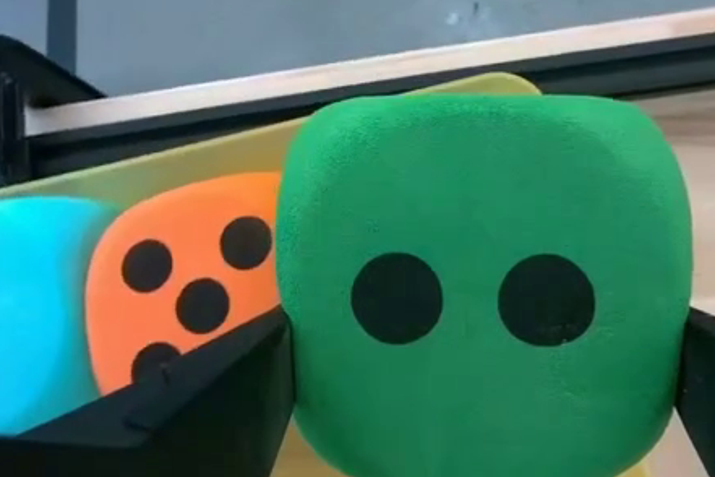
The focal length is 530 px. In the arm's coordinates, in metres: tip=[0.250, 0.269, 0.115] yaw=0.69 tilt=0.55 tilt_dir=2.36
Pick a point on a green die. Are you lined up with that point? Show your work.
Green die: pixel (479, 299)
Where the gripper would land: (484, 321)
Offset right in the picture: about -0.001 m
Offset up in the picture: about 0.003 m
Picture right, in the arm's axes = (cos(yaw), sin(yaw)) = (cos(0.69), sin(0.69)) = (0.771, 0.637)
Picture up, in the arm's axes = (-sin(yaw), cos(yaw)) = (-0.637, 0.771)
Move = offset right * picture right + offset up * picture up = -0.001 * (0.771, 0.637) + 0.003 * (-0.637, 0.771) = (-0.003, 0.002) m
New position = tip + move = (0.250, 0.269) + (-0.003, 0.002) = (0.247, 0.271) m
Distance to move = sqrt((-0.003)^2 + 0.002^2) = 0.004 m
Lined up (within 0.02 m)? 0.004 < 0.02, so yes
